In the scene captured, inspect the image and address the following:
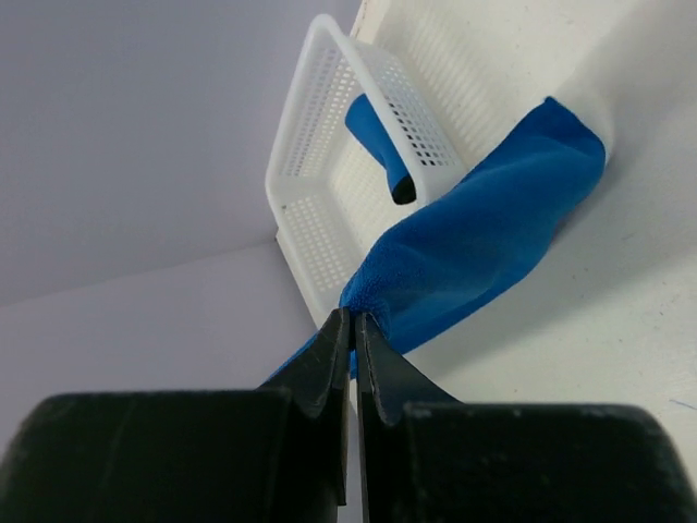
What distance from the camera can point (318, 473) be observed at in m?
0.06

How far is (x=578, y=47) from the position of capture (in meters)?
0.34

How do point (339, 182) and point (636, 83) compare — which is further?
point (339, 182)

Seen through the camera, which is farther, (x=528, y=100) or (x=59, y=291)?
(x=59, y=291)

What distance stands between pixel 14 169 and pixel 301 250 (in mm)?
396

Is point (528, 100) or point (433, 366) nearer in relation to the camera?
point (528, 100)

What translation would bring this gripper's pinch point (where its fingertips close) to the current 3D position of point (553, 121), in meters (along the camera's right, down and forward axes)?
(0.161, -0.137, 0.197)

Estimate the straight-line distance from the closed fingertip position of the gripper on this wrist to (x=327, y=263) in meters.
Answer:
0.56

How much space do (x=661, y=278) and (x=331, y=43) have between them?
1.331 ft

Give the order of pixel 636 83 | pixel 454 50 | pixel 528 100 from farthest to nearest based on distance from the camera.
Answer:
pixel 454 50, pixel 528 100, pixel 636 83

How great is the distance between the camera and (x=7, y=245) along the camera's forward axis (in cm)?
65.7

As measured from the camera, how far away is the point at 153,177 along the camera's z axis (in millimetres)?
673

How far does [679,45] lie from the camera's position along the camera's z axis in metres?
0.28

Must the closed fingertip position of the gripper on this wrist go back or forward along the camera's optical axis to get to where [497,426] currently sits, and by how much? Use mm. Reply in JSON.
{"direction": "back", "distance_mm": 117}

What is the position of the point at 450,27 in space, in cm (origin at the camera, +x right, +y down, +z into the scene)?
(9.7, -25.0, 44.1)

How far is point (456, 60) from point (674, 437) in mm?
405

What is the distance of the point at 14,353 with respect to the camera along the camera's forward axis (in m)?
0.78

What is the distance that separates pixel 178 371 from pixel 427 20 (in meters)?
0.77

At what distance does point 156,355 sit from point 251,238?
1.073 ft

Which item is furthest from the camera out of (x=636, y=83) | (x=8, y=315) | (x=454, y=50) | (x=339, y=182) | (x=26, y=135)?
(x=8, y=315)

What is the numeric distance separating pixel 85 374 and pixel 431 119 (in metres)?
0.78

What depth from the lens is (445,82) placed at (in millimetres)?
465

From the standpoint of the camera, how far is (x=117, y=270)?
86.3 centimetres

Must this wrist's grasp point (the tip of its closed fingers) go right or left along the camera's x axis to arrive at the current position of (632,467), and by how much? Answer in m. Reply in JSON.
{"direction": "right", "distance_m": 0.021}

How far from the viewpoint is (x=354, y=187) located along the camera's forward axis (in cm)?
67.7

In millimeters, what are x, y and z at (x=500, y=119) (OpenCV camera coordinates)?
(141, -147, 420)

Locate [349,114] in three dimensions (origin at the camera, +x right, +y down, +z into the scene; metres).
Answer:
(-0.010, -0.194, 0.543)
